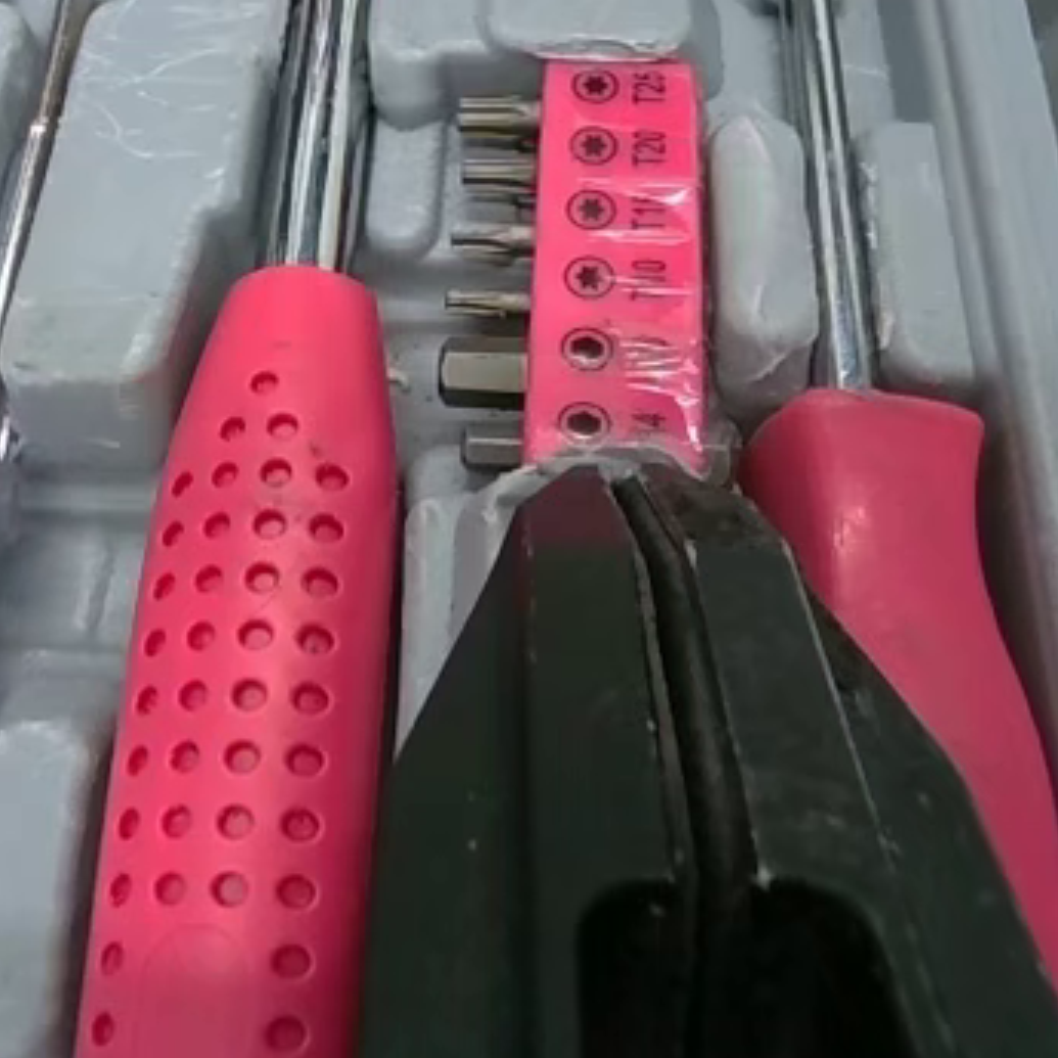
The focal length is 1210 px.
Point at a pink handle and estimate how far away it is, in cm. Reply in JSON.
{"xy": [222, 967], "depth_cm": 8.1}
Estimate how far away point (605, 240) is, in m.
0.113
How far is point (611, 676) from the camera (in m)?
0.068
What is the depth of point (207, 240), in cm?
11.0
